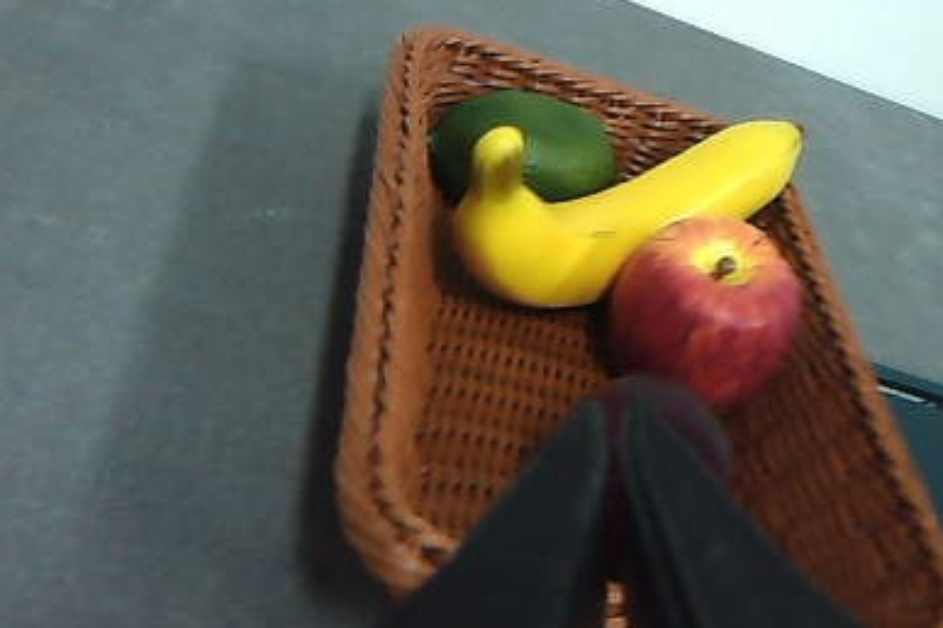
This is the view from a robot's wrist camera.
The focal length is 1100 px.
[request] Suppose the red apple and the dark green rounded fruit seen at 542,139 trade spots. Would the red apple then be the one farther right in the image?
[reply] No.
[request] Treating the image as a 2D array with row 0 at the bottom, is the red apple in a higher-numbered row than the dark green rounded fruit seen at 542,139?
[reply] No.
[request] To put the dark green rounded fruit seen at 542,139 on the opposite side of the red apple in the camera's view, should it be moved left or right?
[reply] Right.
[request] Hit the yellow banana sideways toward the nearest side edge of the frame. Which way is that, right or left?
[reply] Right.
